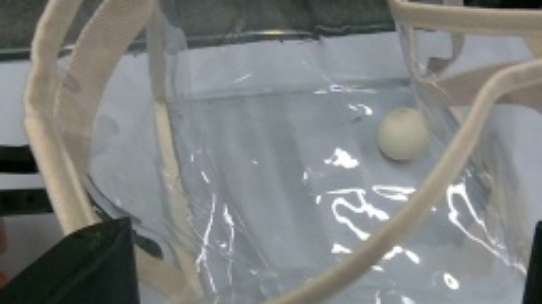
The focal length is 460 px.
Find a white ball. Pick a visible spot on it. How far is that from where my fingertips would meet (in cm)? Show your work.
Where the fingertips would meet: pixel (329, 241), depth ≈ 11.2 cm
White ball: pixel (404, 134), depth ≈ 37.4 cm
Ahead = object depth - fingertip depth = 37.4 - 11.2 = 26.2 cm
Right of the fingertips ≈ 8.2 cm
Down from the fingertips ≈ -7.1 cm
Distance = √(ahead² + right² + down²) = √(26.2² + 8.2² + (-7.1)²) = 28.4 cm
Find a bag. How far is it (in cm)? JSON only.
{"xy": [339, 166], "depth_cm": 35.9}
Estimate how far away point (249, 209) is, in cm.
33.2
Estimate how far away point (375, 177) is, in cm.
35.8
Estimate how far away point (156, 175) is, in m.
0.332
